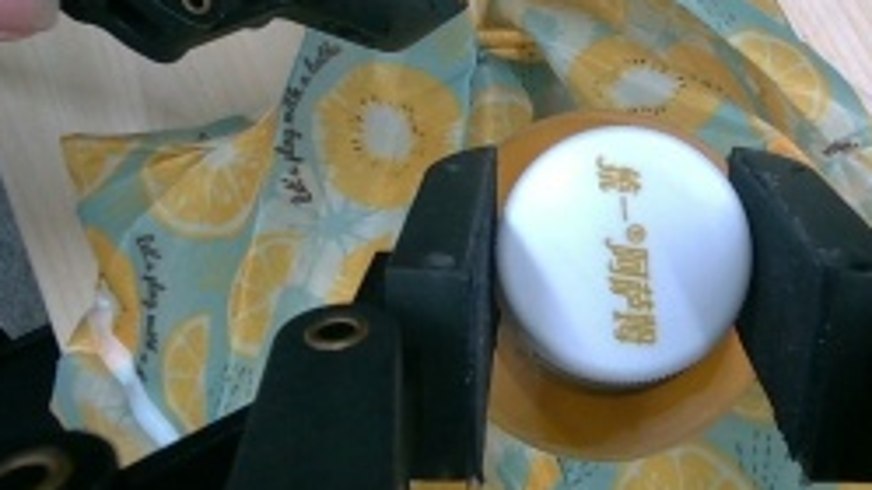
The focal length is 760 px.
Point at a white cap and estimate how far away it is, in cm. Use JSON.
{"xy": [625, 236], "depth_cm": 9.1}
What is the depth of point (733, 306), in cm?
9.0
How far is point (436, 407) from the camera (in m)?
0.07
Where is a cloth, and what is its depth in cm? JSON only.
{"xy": [243, 211], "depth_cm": 22.1}
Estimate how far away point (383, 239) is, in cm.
22.1
